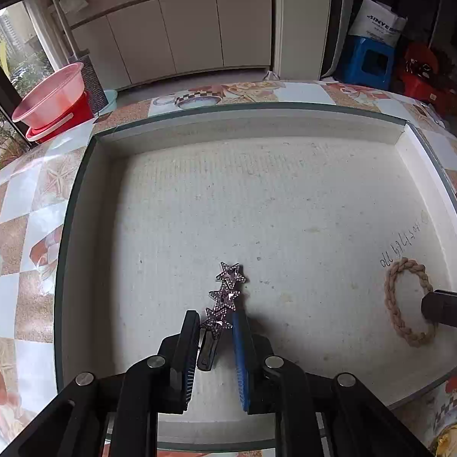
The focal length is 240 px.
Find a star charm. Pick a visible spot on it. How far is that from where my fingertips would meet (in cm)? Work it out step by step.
Where the fingertips would meet: at (216, 318), depth ≈ 13.1 cm
Star charm: at (229, 275), depth ≈ 13.8 cm
Ahead = object depth - fingertip depth = 13.8 - 13.1 = 0.7 cm
Right of the fingertips ≈ 0.8 cm
Down from the fingertips ≈ -2.4 cm
Total distance = √(ahead² + right² + down²) = √(0.7² + 0.8² + (-2.4)²) = 2.6 cm
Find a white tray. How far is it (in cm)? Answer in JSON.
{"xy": [301, 195], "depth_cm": 15.4}
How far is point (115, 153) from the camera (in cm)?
17.5
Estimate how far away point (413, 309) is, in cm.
11.7
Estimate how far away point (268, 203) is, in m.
0.154
